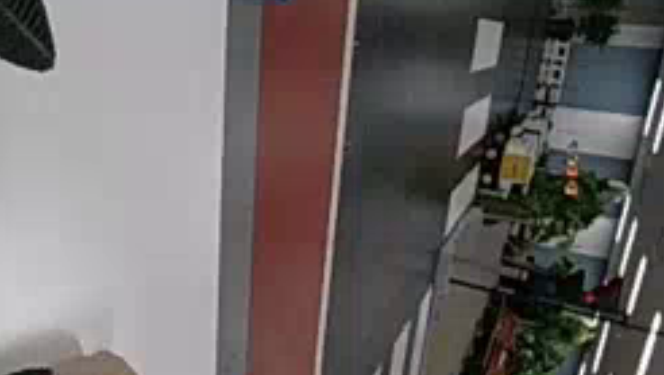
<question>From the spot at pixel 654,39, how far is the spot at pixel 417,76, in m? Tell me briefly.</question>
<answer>Best guess: 11.31m.</answer>
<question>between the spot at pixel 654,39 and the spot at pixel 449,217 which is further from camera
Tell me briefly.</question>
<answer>The spot at pixel 654,39 sits farther back.</answer>
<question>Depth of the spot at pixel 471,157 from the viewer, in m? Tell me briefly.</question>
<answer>The spot at pixel 471,157 sits about 7.72m away.</answer>
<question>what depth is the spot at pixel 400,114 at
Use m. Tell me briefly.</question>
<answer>Roughly 4.15m.</answer>
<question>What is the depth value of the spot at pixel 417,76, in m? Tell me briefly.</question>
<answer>Estimated at 4.38m.</answer>
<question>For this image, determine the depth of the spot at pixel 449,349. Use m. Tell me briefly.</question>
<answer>Around 8.55m.</answer>
